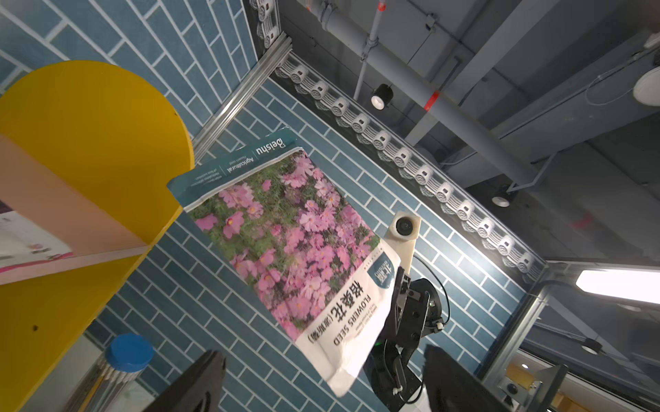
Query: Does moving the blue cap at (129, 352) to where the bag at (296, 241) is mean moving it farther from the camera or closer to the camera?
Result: closer
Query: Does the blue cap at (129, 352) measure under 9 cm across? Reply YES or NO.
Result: YES
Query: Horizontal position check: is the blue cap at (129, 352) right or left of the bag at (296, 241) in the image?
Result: left
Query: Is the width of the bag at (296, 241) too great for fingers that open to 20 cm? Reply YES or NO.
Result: NO
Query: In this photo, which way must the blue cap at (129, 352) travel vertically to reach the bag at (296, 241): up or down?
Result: up
